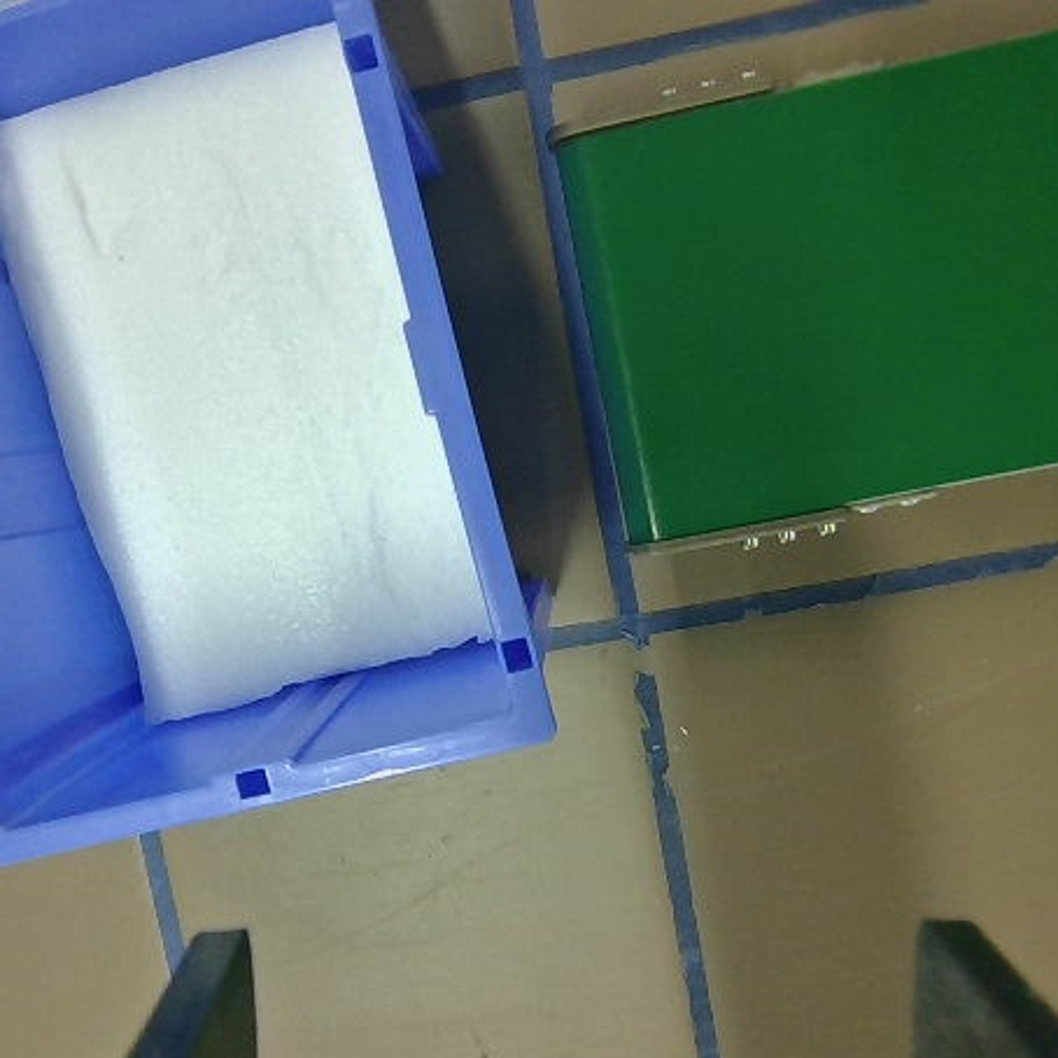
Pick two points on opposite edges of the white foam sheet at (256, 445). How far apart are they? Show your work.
Actual size ≈ 25.3 cm
Opposite edges: (152, 77), (322, 675)
Apparent size = √((322 − 152)² + (675 − 77)²) = 622 px
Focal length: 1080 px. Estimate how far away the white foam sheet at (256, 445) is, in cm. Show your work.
Distance from the camera = focal length × actual size ÷ apparent size = 1080 × 25.3 ÷ 622 = 43.9 cm
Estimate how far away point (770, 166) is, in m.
0.382
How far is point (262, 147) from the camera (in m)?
0.435
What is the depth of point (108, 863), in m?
0.510
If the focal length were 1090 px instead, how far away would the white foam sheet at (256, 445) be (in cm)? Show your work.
Distance from the camera = focal length × actual size ÷ apparent size = 1090 × 25.3 ÷ 622 = 44.3 cm
